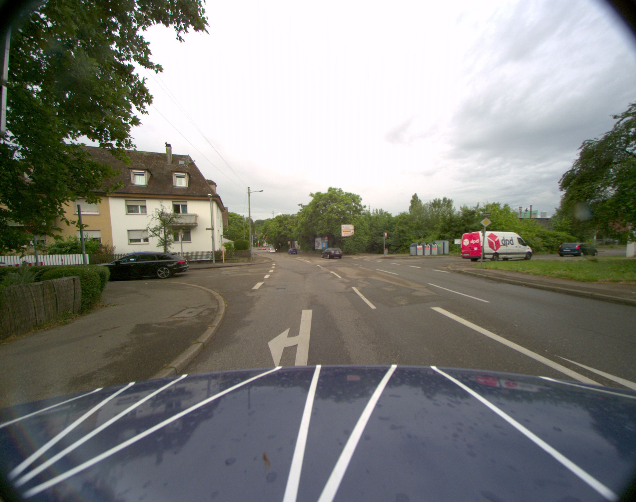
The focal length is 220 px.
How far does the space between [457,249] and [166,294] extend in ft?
109

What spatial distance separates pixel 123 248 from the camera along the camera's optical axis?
21.3 meters

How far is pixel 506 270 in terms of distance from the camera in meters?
11.9

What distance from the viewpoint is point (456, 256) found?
2725cm

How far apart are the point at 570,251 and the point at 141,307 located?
38451mm

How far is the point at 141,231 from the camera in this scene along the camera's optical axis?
71.4ft

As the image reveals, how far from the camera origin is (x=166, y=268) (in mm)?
12618

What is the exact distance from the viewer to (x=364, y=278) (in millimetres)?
11496

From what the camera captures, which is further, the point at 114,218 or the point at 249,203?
the point at 249,203

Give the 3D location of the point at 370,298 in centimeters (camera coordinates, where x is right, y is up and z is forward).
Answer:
(165, -145, 718)

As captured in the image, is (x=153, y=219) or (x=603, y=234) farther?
(x=153, y=219)

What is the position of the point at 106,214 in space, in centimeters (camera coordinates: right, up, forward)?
(-1961, 359, 2061)

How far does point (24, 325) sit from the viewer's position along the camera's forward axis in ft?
12.7

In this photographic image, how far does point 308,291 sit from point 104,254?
69.0ft

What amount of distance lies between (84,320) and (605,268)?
19.0 metres

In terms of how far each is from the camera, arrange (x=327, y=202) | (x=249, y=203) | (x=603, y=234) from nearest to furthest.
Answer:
1. (x=603, y=234)
2. (x=249, y=203)
3. (x=327, y=202)

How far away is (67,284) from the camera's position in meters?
4.73

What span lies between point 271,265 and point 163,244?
37.2ft

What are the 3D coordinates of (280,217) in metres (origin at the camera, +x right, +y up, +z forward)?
(-12.20, 11.18, 70.15)

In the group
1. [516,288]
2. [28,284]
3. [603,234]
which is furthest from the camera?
[603,234]

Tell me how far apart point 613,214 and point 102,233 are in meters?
34.6

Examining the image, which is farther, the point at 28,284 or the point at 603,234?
the point at 603,234

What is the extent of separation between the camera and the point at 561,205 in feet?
41.7
